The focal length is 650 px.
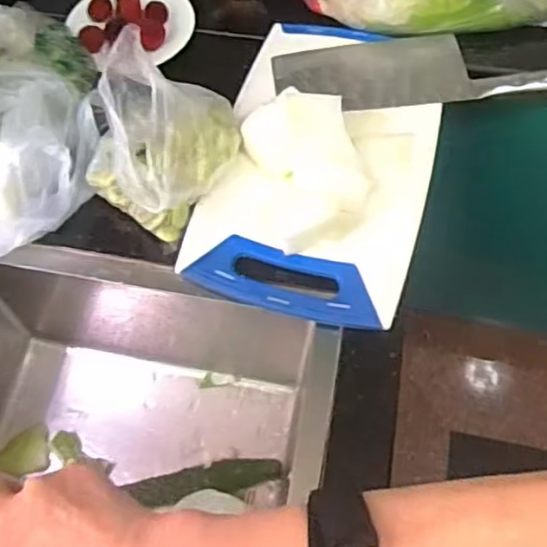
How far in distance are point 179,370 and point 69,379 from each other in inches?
5.08

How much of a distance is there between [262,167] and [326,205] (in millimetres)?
79

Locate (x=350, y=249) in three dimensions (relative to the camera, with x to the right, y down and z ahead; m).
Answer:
(0.070, -0.024, 0.603)

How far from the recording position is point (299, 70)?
708 mm

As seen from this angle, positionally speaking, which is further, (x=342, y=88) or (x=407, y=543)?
(x=342, y=88)

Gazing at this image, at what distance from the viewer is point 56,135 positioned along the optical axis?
62.0cm

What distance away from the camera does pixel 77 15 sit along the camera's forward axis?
74.9 cm

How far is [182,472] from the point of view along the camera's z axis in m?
0.700

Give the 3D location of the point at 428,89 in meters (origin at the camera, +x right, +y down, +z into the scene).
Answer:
(0.167, -0.199, 0.689)

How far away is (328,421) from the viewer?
22.00 inches

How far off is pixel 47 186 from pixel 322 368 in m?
0.311

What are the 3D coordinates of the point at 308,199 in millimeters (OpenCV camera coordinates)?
(33, -72, 623)

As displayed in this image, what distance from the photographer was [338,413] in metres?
0.560

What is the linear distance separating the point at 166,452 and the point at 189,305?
0.208 metres

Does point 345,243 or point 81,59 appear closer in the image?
point 345,243

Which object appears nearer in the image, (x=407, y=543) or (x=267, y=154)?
(x=407, y=543)

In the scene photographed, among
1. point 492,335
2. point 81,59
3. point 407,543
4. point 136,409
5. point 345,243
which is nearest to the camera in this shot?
point 407,543

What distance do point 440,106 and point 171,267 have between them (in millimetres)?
327

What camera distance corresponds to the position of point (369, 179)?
0.630 meters

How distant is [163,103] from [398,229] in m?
0.246

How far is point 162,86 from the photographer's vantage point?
0.560m

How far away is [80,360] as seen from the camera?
778 mm

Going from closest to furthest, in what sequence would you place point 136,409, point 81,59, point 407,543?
point 407,543
point 81,59
point 136,409
